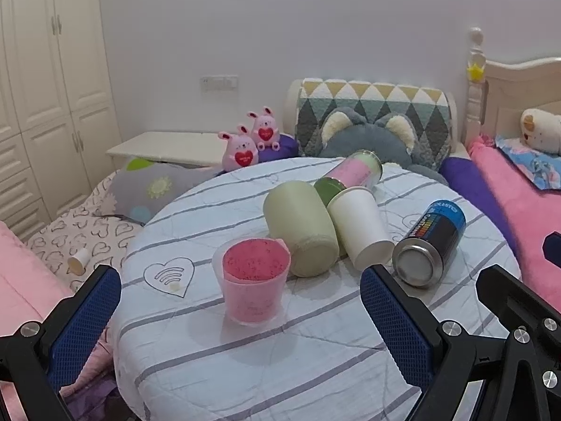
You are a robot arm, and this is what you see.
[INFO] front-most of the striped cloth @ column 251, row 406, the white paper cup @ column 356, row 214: striped cloth
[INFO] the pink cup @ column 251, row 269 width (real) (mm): 62
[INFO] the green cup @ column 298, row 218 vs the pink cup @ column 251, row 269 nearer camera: pink cup
